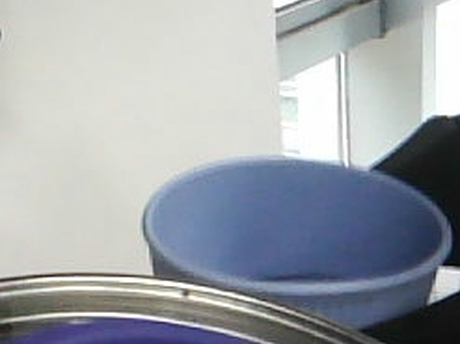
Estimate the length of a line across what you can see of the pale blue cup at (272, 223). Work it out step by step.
Actual span ~ 8.8 cm
Edge pixels: (155, 191), (438, 270)
Apparent span = sqrt((438 - 155)**2 + (270 - 191)**2) = 294 px
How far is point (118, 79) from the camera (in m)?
0.664
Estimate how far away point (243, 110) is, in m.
0.803
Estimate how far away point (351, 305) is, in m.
0.244
